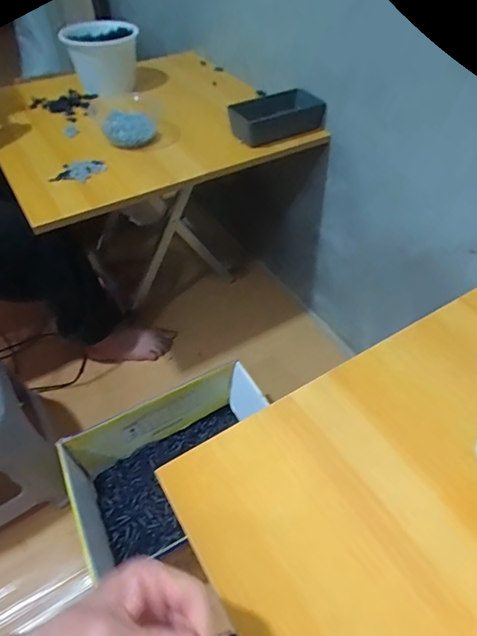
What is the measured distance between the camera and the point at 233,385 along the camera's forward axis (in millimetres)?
905

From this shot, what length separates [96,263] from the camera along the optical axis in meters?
1.344

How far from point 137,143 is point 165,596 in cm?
76.2

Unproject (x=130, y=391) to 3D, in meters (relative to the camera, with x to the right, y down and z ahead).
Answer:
(-0.276, 0.189, 1.085)

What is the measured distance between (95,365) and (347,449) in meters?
0.831

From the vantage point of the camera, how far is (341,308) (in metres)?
1.085

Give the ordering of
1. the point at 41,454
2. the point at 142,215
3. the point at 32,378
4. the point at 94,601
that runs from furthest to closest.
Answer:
the point at 142,215 > the point at 32,378 > the point at 41,454 > the point at 94,601

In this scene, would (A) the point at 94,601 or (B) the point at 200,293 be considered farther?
(B) the point at 200,293

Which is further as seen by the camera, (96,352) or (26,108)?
(96,352)

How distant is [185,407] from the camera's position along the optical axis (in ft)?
2.930

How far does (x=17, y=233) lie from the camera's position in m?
0.849

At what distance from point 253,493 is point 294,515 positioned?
0.040 m

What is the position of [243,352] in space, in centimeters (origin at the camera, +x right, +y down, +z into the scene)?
(1.4, 9.1, 114.0)

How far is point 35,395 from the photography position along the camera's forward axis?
3.399 feet

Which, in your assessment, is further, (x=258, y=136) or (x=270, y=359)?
(x=270, y=359)

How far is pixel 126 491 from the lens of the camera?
32.35 inches

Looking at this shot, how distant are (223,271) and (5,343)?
0.666 metres

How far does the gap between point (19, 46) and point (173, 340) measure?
1511 mm

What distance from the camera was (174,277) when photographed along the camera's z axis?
1.321 metres

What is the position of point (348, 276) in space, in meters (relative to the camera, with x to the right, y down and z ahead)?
(0.261, -0.099, 1.006)

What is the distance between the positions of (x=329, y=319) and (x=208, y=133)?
21.74 inches

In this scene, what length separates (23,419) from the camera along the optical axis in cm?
71.5

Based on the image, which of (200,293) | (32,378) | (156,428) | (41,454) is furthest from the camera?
(200,293)
